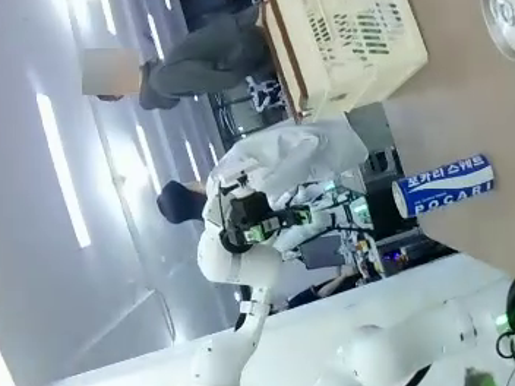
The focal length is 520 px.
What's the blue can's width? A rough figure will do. approx. 5cm
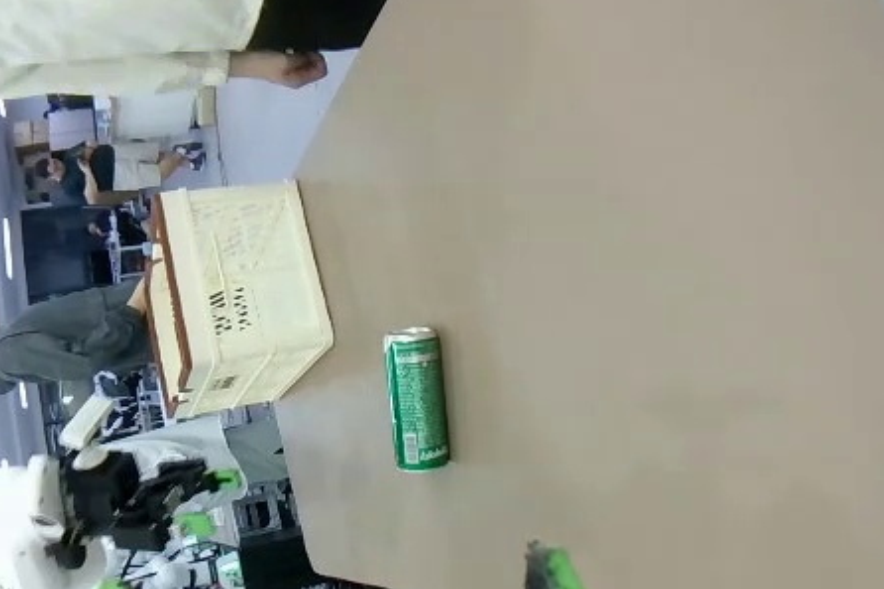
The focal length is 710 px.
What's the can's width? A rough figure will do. approx. 5cm
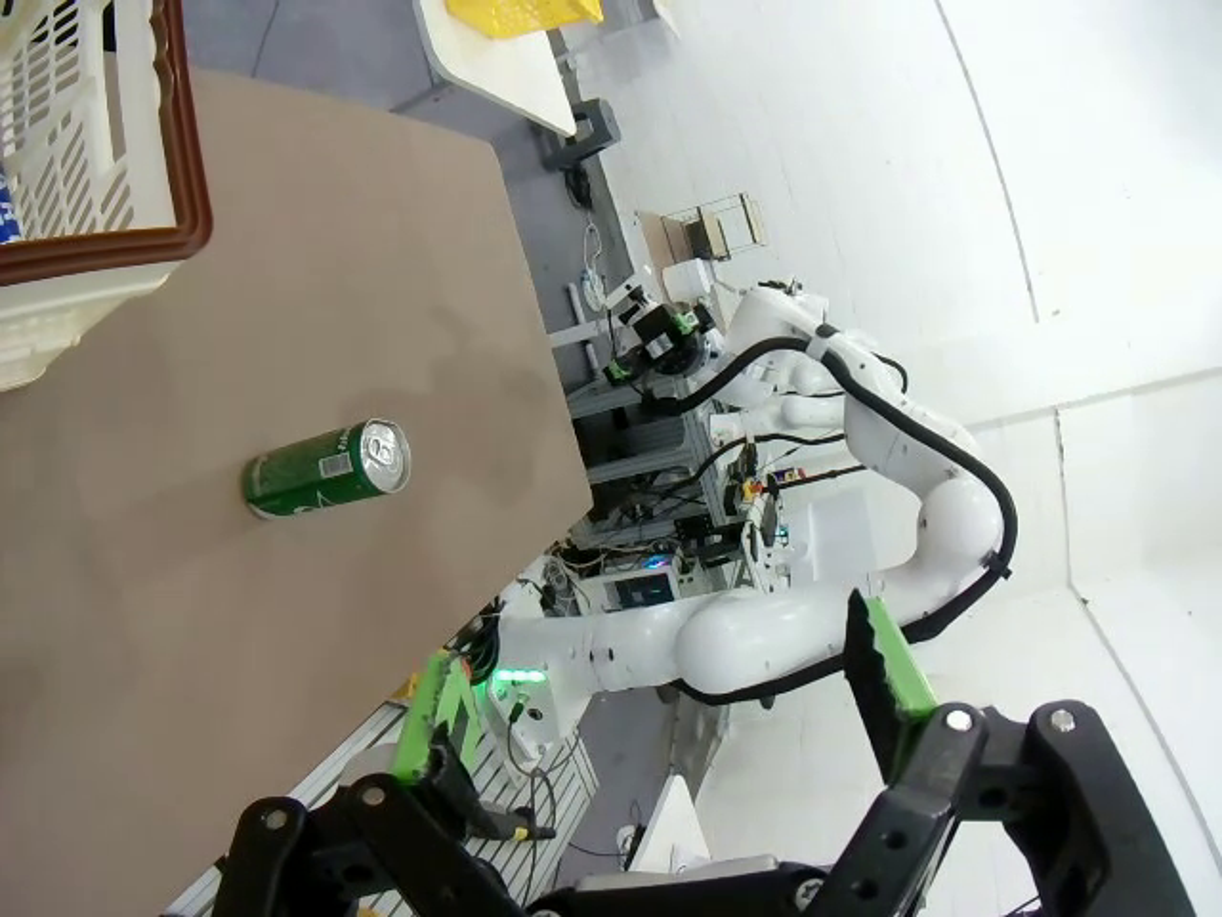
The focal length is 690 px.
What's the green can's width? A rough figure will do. approx. 5cm
